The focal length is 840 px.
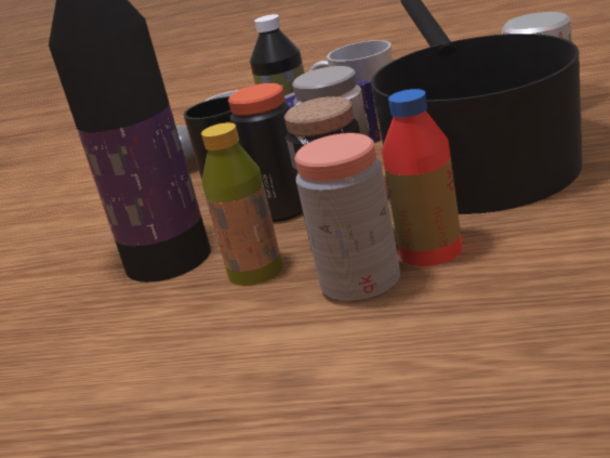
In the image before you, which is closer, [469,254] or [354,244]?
[354,244]

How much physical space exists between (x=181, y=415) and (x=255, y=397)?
0.055 meters

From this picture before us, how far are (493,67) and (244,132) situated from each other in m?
0.292

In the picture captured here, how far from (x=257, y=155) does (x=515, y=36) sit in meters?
0.304

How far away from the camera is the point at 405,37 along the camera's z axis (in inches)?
56.37

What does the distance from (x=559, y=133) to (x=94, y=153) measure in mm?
425

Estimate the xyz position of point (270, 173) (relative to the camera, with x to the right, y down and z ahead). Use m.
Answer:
(-0.034, -0.055, 0.840)

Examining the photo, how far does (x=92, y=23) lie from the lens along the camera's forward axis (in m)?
0.705

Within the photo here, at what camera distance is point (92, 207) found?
101.6 cm

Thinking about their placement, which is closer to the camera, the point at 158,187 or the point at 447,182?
the point at 447,182

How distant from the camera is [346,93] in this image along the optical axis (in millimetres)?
804

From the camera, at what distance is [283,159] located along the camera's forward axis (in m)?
0.838

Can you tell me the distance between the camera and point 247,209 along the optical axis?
0.729 m

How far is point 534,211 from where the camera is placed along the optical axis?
2.546 ft

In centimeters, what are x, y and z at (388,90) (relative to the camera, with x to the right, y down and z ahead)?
(8.9, -14.6, 89.2)

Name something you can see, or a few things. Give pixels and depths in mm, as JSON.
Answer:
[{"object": "bottle", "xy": [239, 209], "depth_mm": 727}, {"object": "jar", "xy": [267, 144], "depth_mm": 826}, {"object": "pot", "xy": [496, 129], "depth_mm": 753}]

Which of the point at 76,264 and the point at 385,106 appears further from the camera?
the point at 76,264

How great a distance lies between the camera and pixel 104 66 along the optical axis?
713 millimetres
